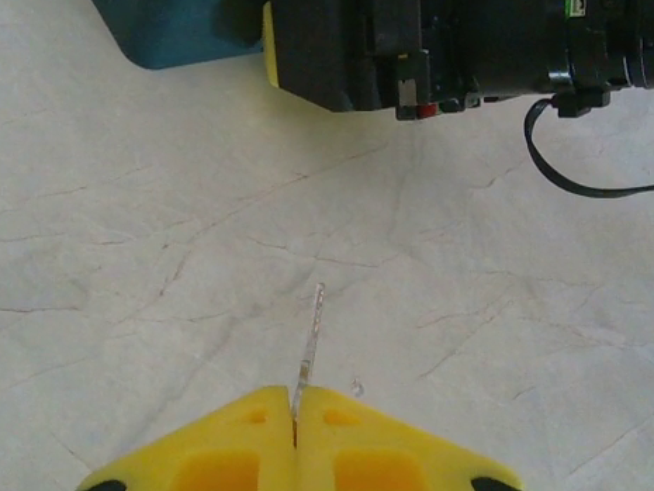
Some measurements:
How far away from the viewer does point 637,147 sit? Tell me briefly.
17.4 inches.
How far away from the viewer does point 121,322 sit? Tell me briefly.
7.0 inches.
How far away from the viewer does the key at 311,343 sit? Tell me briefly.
8.1 inches.
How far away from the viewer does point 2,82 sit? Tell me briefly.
7.5 inches.
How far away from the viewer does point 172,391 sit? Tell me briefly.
7.0 inches.
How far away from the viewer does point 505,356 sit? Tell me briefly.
10.4 inches.
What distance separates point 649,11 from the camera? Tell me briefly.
6.3 inches from the camera.
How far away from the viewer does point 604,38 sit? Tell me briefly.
Approximately 6.7 inches.
